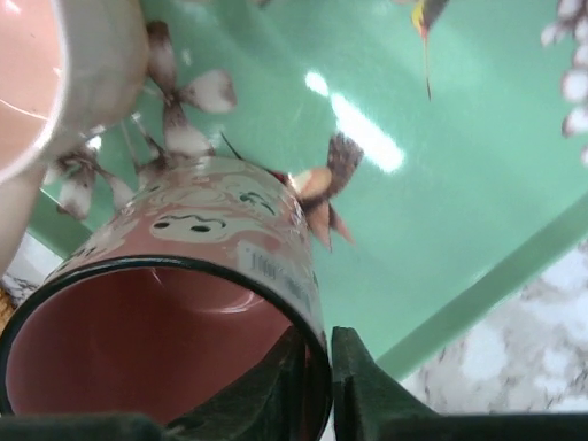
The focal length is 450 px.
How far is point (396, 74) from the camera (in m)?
0.20
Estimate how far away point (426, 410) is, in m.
0.08
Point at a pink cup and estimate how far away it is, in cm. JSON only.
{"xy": [180, 293], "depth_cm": 19.6}
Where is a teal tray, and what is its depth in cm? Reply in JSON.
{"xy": [466, 194], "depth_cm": 23.1}
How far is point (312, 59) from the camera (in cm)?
19.4
